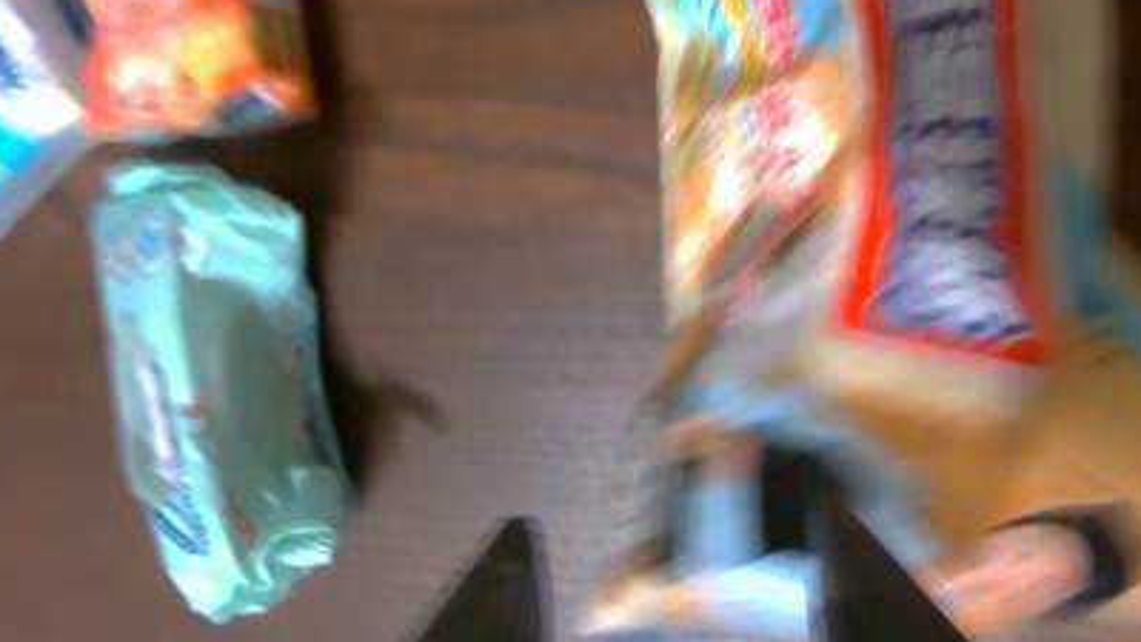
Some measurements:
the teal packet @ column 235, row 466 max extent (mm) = 113
